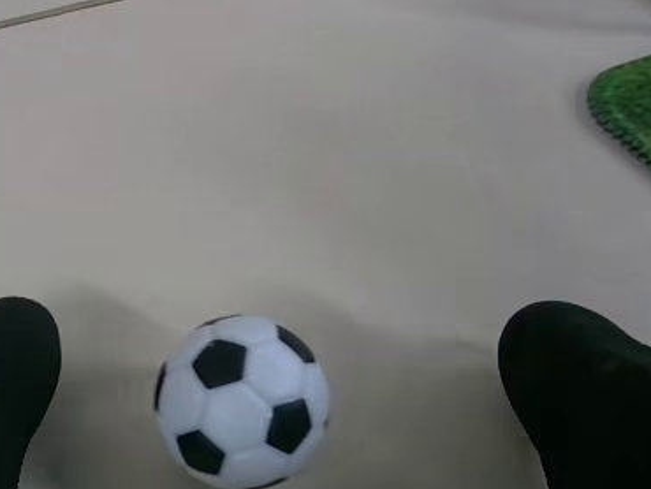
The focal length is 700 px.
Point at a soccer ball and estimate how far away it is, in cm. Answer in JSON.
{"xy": [240, 401], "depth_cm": 8.3}
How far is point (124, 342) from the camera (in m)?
0.100
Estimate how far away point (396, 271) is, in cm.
10.8
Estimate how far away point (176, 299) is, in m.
0.104
